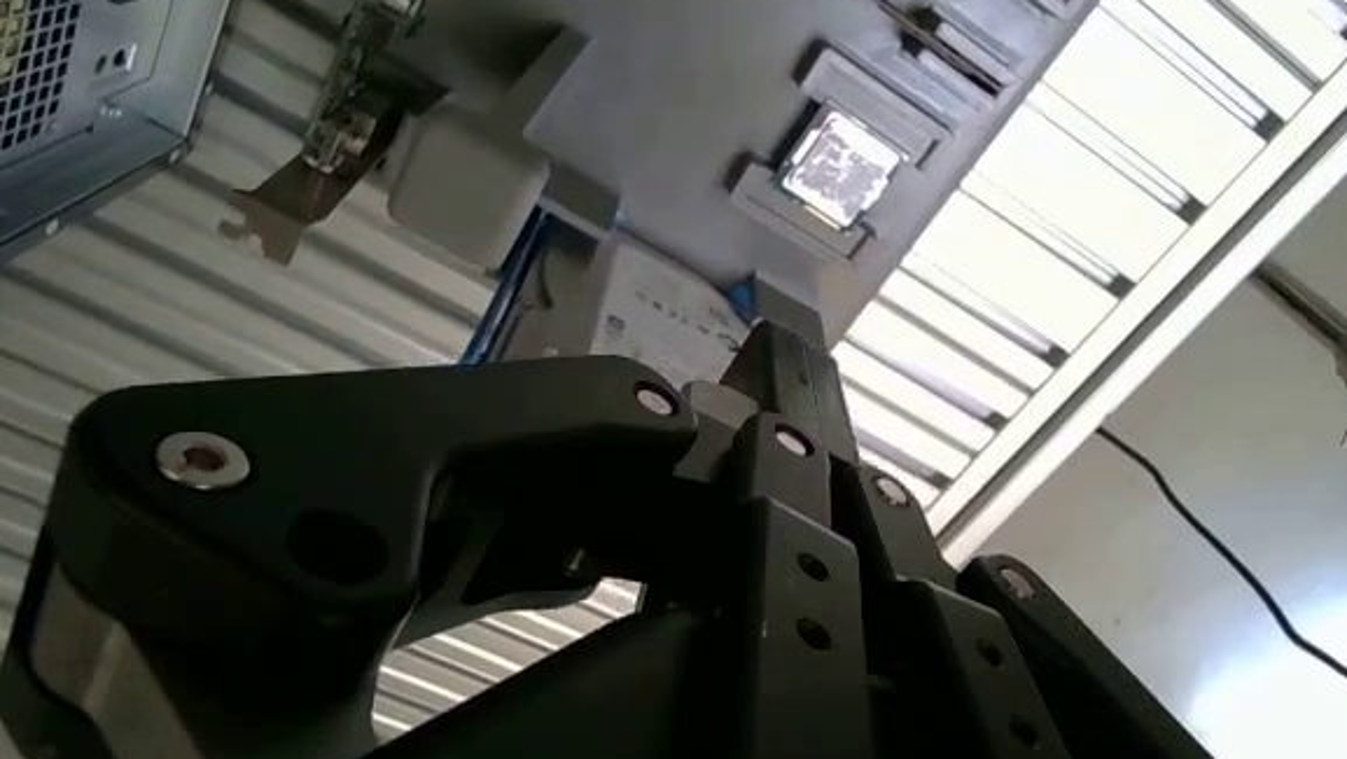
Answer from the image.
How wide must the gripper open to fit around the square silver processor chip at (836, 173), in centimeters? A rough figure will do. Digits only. 4
